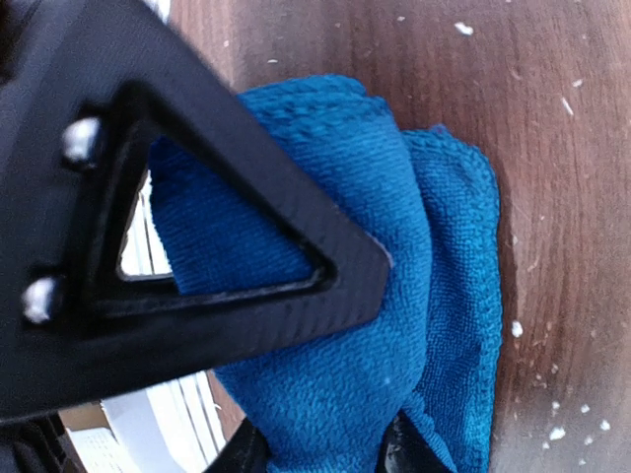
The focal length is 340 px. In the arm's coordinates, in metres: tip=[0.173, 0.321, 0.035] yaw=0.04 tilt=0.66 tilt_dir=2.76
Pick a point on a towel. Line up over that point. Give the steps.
Towel: pixel (322, 398)
Where the gripper would land: (366, 376)
Offset right in the image: about 0.012 m, ignoring height (the point only appears left of the landing spot because of the viewpoint)
Offset up in the image: about 0.023 m, ignoring height (the point only appears below the landing spot because of the viewpoint)
Image right, in the arm's axes = (cos(yaw), sin(yaw)) = (cos(0.04), sin(0.04)) = (0.999, 0.040)
Image up, in the arm's axes = (-sin(yaw), cos(yaw)) = (-0.040, 0.999)
Move = offset right * image right + offset up * image up = 0.012 * (0.999, 0.040) + 0.023 * (-0.040, 0.999) = (0.011, 0.023) m
New position = tip + move = (0.173, 0.321) + (0.011, 0.023) = (0.184, 0.344) m
Length of the move = sqrt(0.011^2 + 0.023^2) = 0.025 m
Lined up already (within 0.02 m)? 0.025 >= 0.02, so no
